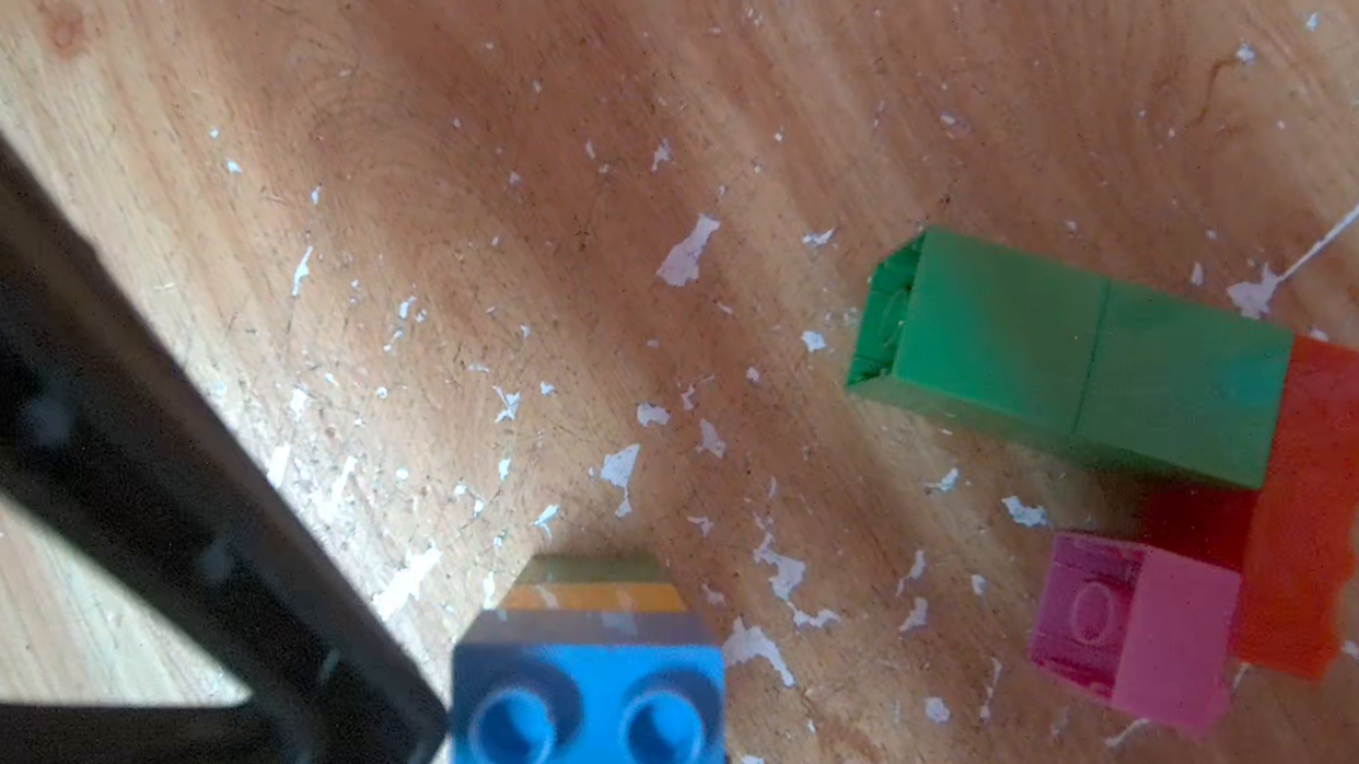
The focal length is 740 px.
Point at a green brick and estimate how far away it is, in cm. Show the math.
Position in the image: (1189, 367)
Edge pixels: (1091, 369), (1278, 410)
Apparent size = sqrt((1278 - 1091)^2 + (410 - 369)^2) = 191 px
True size ≈ 3.8 cm
Depth = focal length * true size / apparent size = 740 * 3.8 / 191 = 14.7 cm
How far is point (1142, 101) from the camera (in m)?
0.185
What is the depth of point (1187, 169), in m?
0.184
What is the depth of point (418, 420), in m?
0.184
